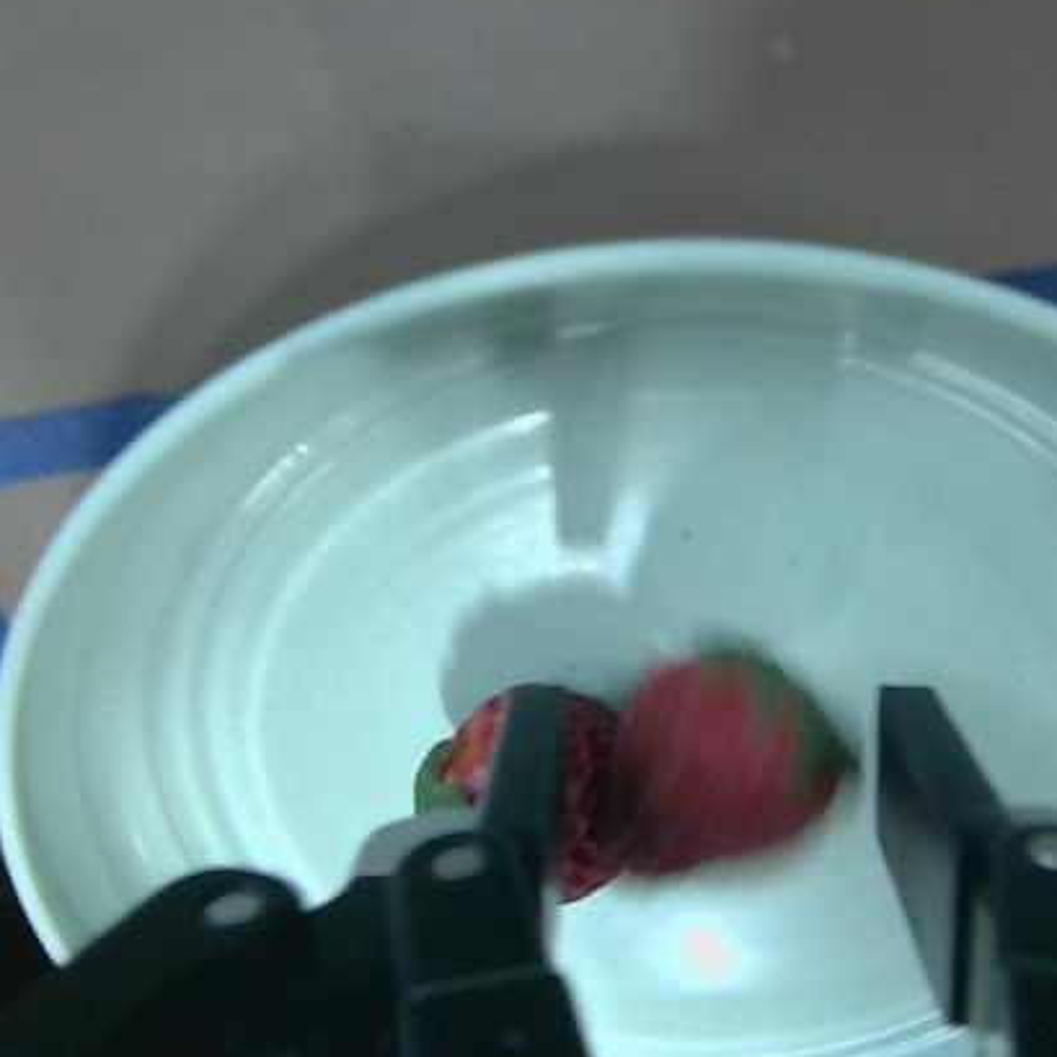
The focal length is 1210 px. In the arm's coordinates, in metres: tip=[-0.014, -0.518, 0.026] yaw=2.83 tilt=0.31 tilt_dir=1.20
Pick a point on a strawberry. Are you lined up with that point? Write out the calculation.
Strawberry: pixel (730, 761)
Going straight down, the gripper lands at: (724, 742)
Gap right in the image ≈ 0.001 m
Gap up in the image ≈ -0.002 m
Image right, in the arm's axes = (cos(yaw), sin(yaw)) = (cos(2.83), sin(2.83)) = (-0.952, 0.307)
Image up, in the arm's axes = (-sin(yaw), cos(yaw)) = (-0.307, -0.952)
Move = gap right * image right + gap up * image up = 0.001 * (-0.952, 0.307) + (-0.002) * (-0.307, -0.952) = (0.000, 0.002) m
Goal = tip + move = (-0.014, -0.518) + (0.000, 0.002) = (-0.014, -0.516) m
Distance to move = sqrt(0.000^2 + 0.002^2) = 0.002 m
Lined up (within 0.02 m)? 0.002 < 0.02, so yes
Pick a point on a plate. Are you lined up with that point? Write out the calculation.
Plate: pixel (575, 463)
Going straight down, the gripper lands at: (724, 742)
Gap right in the image ≈ -0.020 m
Gap up in the image ≈ 0.033 m
Image right, in the arm's axes = (cos(yaw), sin(yaw)) = (cos(2.83), sin(2.83)) = (-0.952, 0.307)
Image up, in the arm's axes = (-sin(yaw), cos(yaw)) = (-0.307, -0.952)
Move = gap right * image right + gap up * image up = -0.020 * (-0.952, 0.307) + 0.033 * (-0.307, -0.952) = (0.009, -0.038) m
Goal = tip + move = (-0.014, -0.518) + (0.009, -0.038) = (-0.005, -0.556) m
Distance to move = sqrt(0.009^2 + (-0.038)^2) = 0.039 m
Lined up (within 0.02 m)? 0.039 >= 0.02, so no
